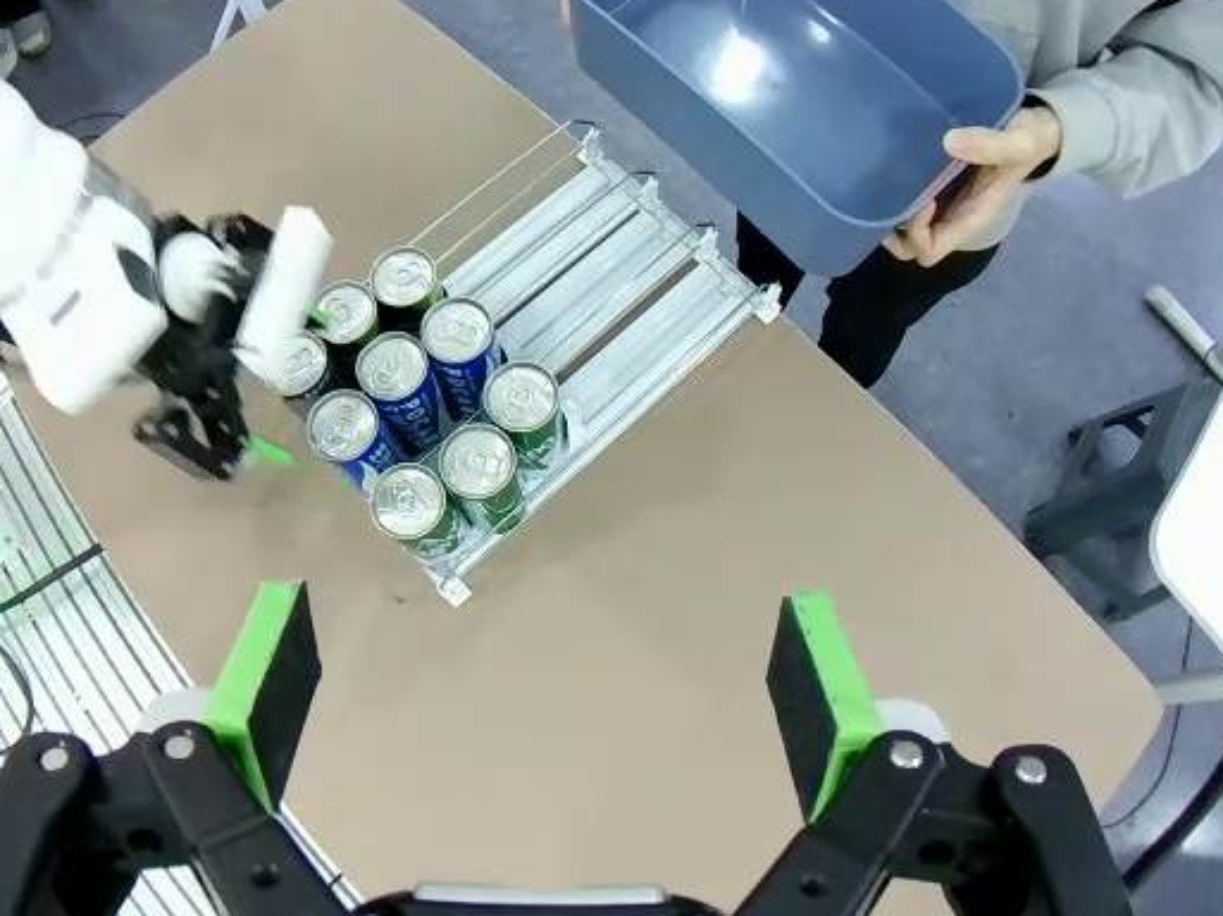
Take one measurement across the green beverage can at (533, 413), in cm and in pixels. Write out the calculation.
Real size ≈ 4.7 cm
Opposite edges: (493, 424), (560, 407)
Size in the image = √((560 − 493)² + (424 − 407)²) = 69 px
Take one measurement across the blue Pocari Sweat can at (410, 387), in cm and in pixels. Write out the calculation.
Real size ≈ 4.4 cm
Opposite edges: (380, 409), (431, 374)
Size in the image = √((431 − 380)² + (409 − 374)²) = 62 px
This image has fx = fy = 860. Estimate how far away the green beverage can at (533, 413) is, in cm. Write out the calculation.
Depth = focal length × real size / size in the image = 860 × 4.7 / 69 = 58.6 cm
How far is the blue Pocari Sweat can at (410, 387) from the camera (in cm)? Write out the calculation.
Depth = focal length × real size / size in the image = 860 × 4.4 / 62 = 61.0 cm
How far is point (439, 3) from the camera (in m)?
2.033
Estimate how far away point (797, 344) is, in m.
0.730
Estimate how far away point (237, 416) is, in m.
0.455
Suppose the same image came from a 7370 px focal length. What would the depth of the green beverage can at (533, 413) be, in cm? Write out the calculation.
Depth = focal length × real size / size in the image = 7370 × 4.7 / 69 = 502.0 cm
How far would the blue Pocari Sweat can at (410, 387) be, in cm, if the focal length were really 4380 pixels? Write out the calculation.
Depth = focal length × real size / size in the image = 4380 × 4.4 / 62 = 310.8 cm
